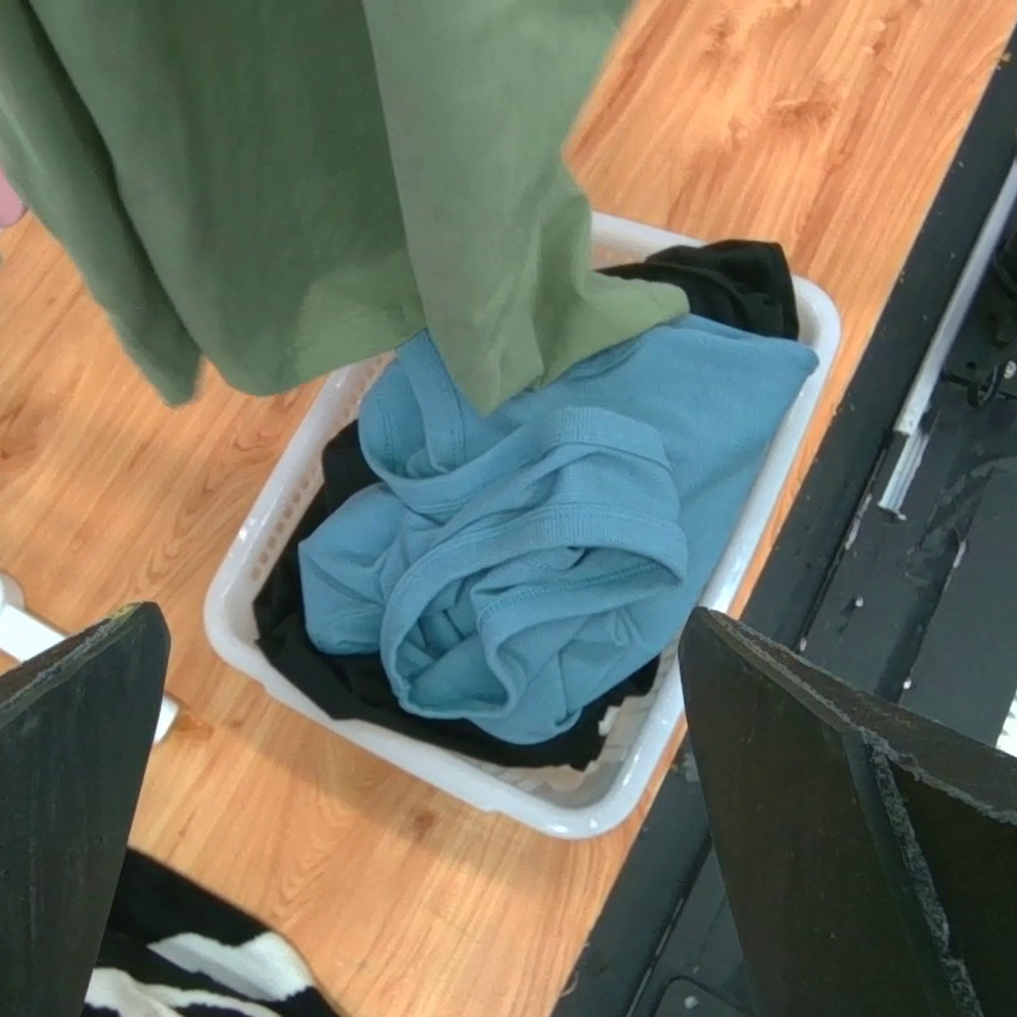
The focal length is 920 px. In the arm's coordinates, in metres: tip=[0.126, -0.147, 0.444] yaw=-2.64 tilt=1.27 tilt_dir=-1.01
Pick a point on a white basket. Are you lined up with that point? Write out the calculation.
White basket: at (567, 803)
Where the gripper would land, going straight down: (561, 811)
Error right in the image ≈ 0.002 m
Error up in the image ≈ 0.005 m
Image right, in the arm's axes = (cos(yaw), sin(yaw)) = (cos(-2.64), sin(-2.64)) = (-0.877, -0.481)
Image up, in the arm's axes = (-sin(yaw), cos(yaw)) = (0.481, -0.877)
Move = error right × image right + error up × image up = 0.002 × (-0.877, -0.481) + 0.005 × (0.481, -0.877) = (0.001, -0.005) m
Target = tip + move = (0.126, -0.147) + (0.001, -0.005) = (0.127, -0.152) m
Length of the move = √(0.001² + (-0.005)²) = 0.005 m
Lined up (within 0.02 m)? 0.005 < 0.02, so yes
